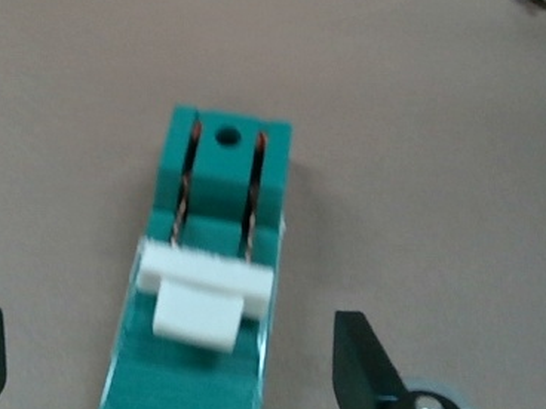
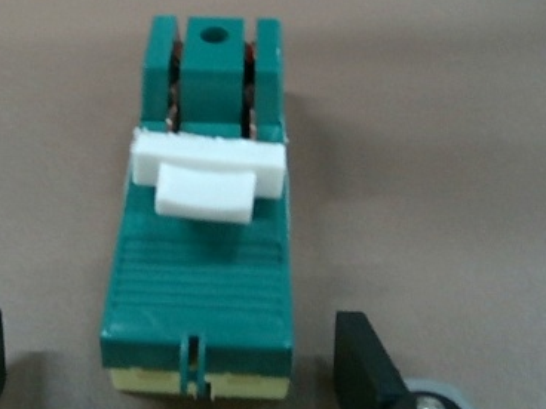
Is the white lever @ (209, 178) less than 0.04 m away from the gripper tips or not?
No
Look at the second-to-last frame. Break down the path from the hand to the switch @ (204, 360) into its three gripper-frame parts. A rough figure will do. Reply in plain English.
0.01 m right, 0.00 m down and 0.00 m back from the fingertips.
